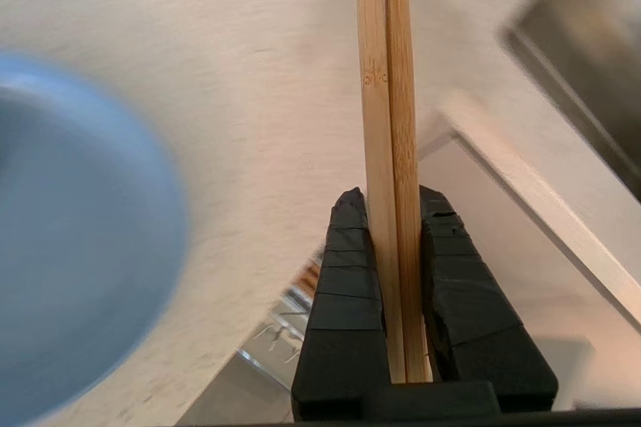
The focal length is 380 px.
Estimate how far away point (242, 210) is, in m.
0.270
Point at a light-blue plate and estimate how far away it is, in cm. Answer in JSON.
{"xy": [58, 248], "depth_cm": 22.1}
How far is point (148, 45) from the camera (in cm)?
27.2
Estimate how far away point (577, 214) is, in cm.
41.7
